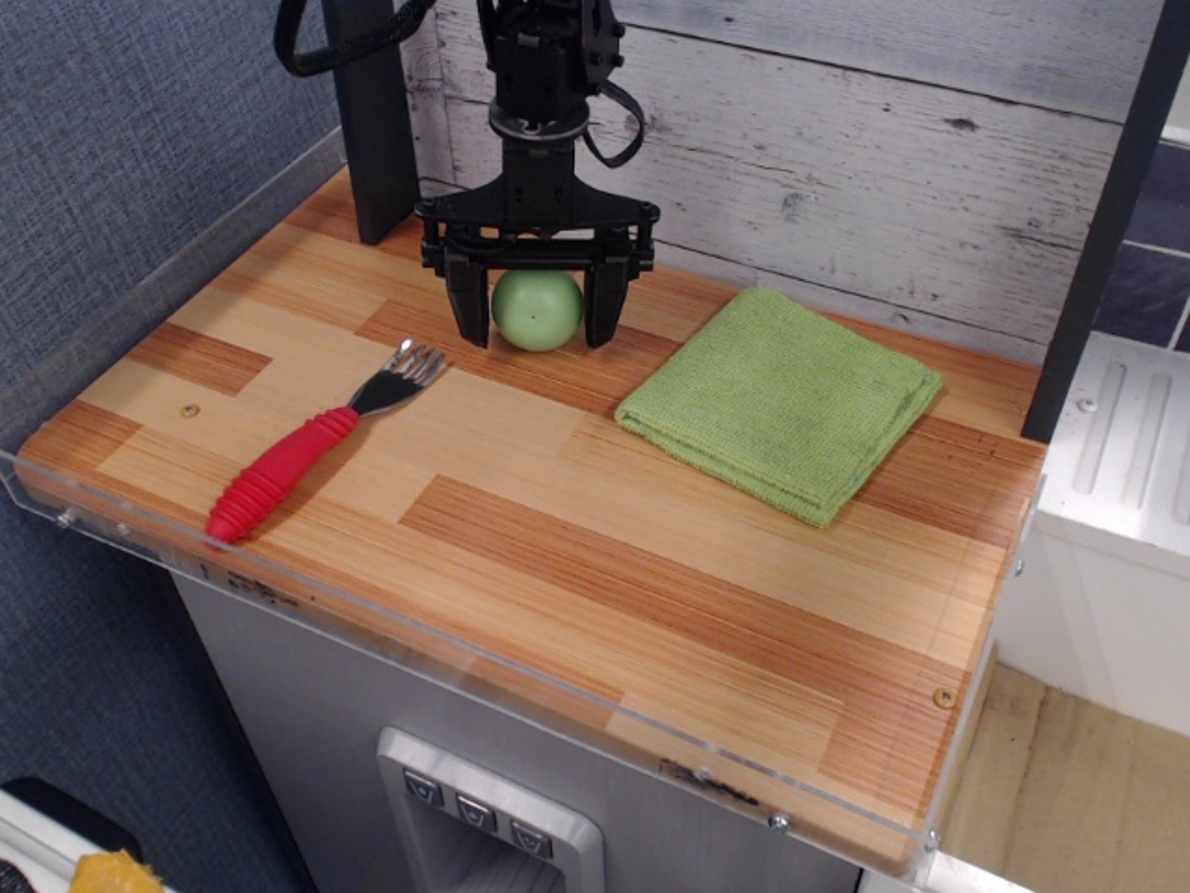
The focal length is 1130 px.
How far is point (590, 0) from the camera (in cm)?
39.8
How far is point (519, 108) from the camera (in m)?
0.435
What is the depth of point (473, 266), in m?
0.479
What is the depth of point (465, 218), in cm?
47.0
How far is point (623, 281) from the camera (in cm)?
48.7
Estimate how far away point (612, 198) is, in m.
0.486
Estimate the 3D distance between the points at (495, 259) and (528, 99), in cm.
7.9
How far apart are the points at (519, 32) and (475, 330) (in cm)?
13.6
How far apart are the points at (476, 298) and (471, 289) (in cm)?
0.6
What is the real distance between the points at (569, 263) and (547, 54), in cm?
9.9
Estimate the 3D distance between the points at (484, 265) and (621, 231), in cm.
6.1
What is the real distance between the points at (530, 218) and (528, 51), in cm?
7.2
